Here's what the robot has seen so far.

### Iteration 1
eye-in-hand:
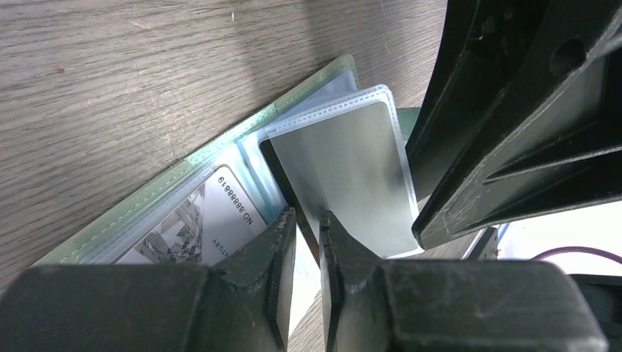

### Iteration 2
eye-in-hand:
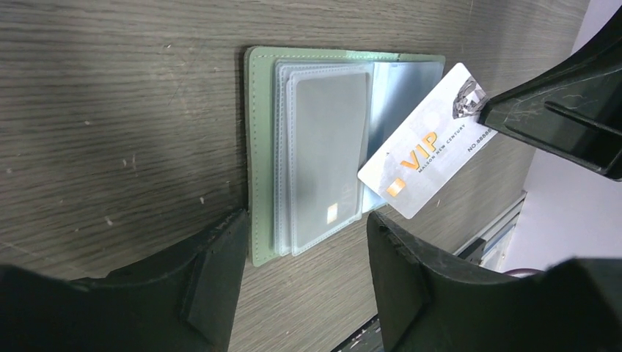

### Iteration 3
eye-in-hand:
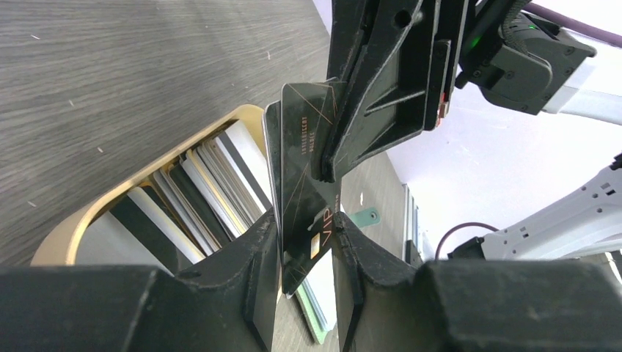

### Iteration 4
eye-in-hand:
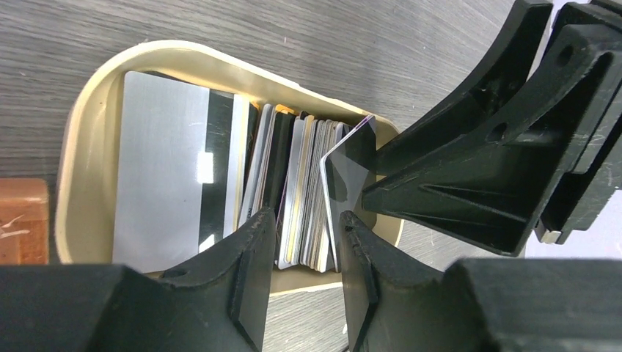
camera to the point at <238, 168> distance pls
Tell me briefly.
About 0.163 metres.

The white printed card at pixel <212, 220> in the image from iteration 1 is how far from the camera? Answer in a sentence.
The camera is 0.120 metres from the white printed card at pixel <212, 220> in the image from iteration 1.

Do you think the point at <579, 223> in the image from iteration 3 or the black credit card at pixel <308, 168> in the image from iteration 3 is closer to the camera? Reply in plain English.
Looks like the black credit card at pixel <308, 168> in the image from iteration 3.

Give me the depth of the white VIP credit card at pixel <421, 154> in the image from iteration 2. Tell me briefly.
Roughly 0.190 metres from the viewpoint.

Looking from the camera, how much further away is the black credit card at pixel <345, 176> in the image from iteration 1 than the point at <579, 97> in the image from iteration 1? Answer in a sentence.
That's about 0.035 metres.

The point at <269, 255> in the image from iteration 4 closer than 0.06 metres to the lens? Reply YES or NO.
NO

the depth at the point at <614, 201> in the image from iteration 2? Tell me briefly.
0.510 metres, roughly.

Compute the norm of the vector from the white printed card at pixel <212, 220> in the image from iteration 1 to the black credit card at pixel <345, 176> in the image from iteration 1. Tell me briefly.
About 0.058 metres, straight-line.

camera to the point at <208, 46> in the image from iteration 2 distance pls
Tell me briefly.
Depth: 0.115 metres.

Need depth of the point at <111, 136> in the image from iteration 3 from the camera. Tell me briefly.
0.177 metres.

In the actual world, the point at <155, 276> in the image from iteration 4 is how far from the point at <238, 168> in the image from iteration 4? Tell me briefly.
About 0.062 metres.

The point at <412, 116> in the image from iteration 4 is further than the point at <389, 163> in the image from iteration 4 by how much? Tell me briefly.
Roughly 0.092 metres.

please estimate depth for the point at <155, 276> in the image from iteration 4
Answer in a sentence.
That's 0.140 metres.

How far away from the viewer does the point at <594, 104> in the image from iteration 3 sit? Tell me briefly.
Depth: 0.259 metres.

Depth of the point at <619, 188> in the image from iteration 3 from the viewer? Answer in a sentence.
Its depth is about 0.353 metres.

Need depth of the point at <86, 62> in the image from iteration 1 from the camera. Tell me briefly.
Somewhere near 0.091 metres.

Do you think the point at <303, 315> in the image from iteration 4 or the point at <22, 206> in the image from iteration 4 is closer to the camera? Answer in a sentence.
The point at <22, 206> in the image from iteration 4 is closest.

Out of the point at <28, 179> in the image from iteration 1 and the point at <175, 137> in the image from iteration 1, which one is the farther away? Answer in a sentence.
That would be the point at <175, 137> in the image from iteration 1.

